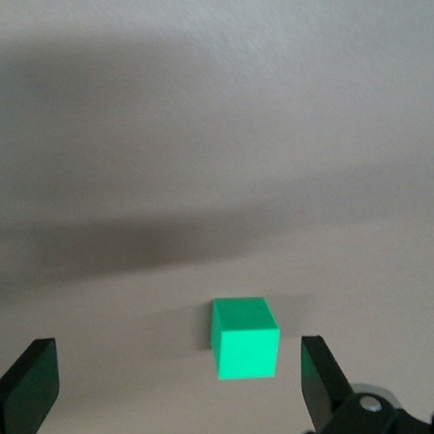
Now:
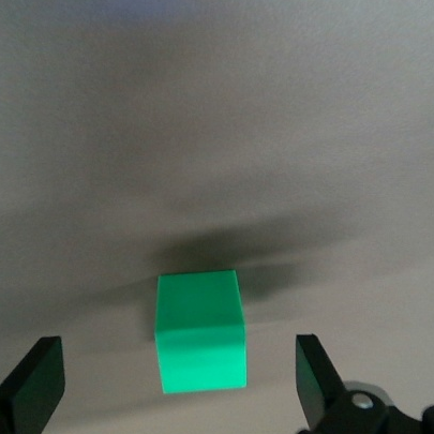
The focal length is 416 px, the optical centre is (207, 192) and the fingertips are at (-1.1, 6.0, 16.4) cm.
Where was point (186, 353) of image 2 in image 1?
[238, 346]
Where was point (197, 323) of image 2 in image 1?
[246, 326]
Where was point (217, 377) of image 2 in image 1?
[256, 365]
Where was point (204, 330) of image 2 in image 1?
[251, 331]
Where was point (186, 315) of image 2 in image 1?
[237, 322]
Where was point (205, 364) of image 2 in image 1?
[249, 355]
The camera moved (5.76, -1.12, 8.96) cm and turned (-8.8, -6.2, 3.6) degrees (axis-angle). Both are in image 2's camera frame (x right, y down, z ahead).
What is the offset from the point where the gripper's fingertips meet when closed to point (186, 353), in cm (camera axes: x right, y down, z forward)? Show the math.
In image 1: (238, 346)
Lens distortion: small
Corrected for the turn = (238, 346) rotated by (8.8, 6.2, -3.6) degrees = (289, 275)
Disparity in x = 289 - 186 = 103 px
Pixels from centre = 289 - 207 = 82 px
Depth = (focal length · move right - pixels from centre · move ahead) / disparity = (416 · 5.76 - 82 · 8.96) / 103 = (2396.16 - 734.72) / 103 = 1661.44 / 103 = 16.1 cm
Right of the camera = (x - centre x) · depth / focal length = (186 - 207) · 16.1 / 416 = -0.8 cm
Down from the camera = (y - centre y) · depth / focal length = (353 - 192) · 16.1 / 416 = 6.2 cm
Offset = (right, down, depth) - fingertips = (-0.8, 6.2, 16.1) - (-1.1, 6.0, 16.4) = (0.3, 0.2, -0.3) cm
Between the fingers? yes
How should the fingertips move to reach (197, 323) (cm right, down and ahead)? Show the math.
In image 1: (246, 326)
Lens distortion: small
Corrected for the turn = (246, 326) rotated by (8.8, 6.2, -3.6) degrees = (296, 256)
Disparity in x = 296 - 197 = 99 px
Pixels from centre = 296 - 207 = 89 px
Depth = (focal length · move right - pixels from centre · move ahead) / disparity = (416 · 5.76 - 89 · 8.96) / 99 = (2396.16 - 797.44) / 99 = 1598.72 / 99 = 16.1 cm
Right of the camera = (x - centre x) · depth / focal length = (197 - 207) · 16.1 / 416 = -0.4 cm
Down from the camera = (y - centre y) · depth / focal length = (323 - 192) · 16.1 / 416 = 5.1 cm
Offset = (right, down, depth) - fingertips = (-0.4, 5.1, 16.1) - (-1.1, 6.0, 16.4) = (0.7, -0.9, -0.3) cm
Between the fingers? yes
